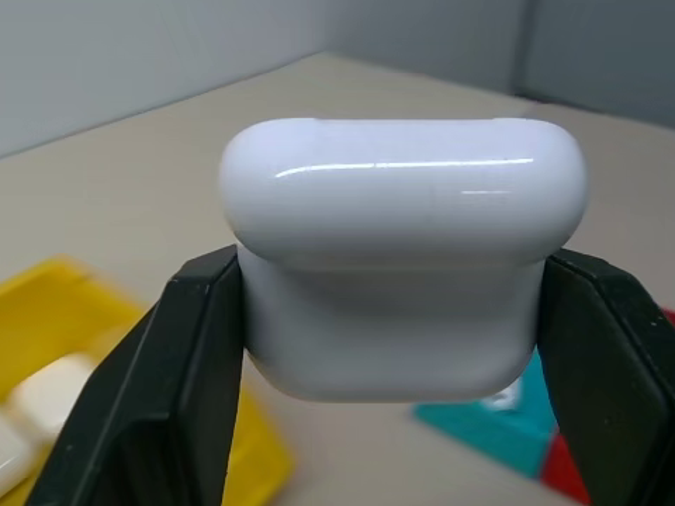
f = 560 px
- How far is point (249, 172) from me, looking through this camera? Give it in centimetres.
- Roughly 7.2cm from the viewpoint.
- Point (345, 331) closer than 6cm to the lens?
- No
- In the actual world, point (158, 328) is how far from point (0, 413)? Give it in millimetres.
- roughly 278mm
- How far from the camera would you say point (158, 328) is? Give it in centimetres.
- Roughly 7.1cm from the viewpoint.
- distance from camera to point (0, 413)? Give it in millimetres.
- Maybe 290mm.
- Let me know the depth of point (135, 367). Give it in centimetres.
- I'd say 6.6cm.
